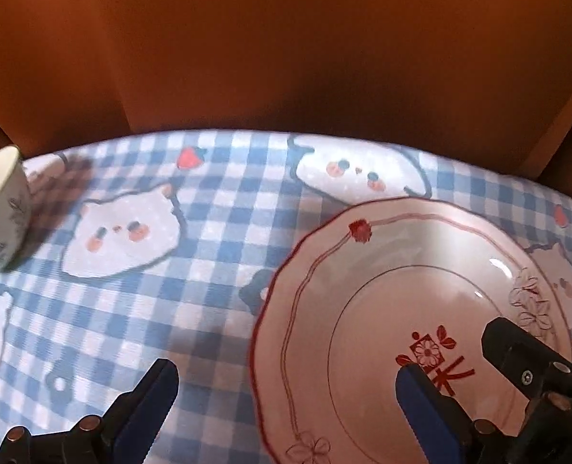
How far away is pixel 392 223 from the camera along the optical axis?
147 millimetres

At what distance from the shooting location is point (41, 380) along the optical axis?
0.119 m

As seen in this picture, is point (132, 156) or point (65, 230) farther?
point (132, 156)

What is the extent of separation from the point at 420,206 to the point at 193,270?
0.133 m

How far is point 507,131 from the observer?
0.590 ft

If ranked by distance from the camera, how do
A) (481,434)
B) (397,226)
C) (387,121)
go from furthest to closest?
1. (387,121)
2. (397,226)
3. (481,434)

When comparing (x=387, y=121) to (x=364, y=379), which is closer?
(x=364, y=379)

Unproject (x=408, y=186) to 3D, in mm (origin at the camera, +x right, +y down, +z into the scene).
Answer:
(89, -36, 205)

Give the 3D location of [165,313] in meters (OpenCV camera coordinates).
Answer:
(-0.067, 0.043, 0.149)

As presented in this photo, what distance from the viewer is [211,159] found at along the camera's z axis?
0.221 metres

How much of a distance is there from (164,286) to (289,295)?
3.16 inches

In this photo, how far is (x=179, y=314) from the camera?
0.487 feet

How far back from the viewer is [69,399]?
0.114 meters

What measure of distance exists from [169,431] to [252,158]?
188mm

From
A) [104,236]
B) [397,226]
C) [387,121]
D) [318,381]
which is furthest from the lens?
[387,121]

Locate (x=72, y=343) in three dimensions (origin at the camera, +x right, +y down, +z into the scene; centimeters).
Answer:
(-13.0, 6.1, 13.5)

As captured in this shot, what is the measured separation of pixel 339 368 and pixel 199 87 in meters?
0.219

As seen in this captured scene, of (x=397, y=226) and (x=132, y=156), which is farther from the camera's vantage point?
(x=132, y=156)

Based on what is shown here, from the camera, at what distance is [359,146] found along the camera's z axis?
0.218 meters

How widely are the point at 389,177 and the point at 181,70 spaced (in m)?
0.178

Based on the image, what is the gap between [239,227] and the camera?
0.182 m

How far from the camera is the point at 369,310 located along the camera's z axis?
0.139 meters

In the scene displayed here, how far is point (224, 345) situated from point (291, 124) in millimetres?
177
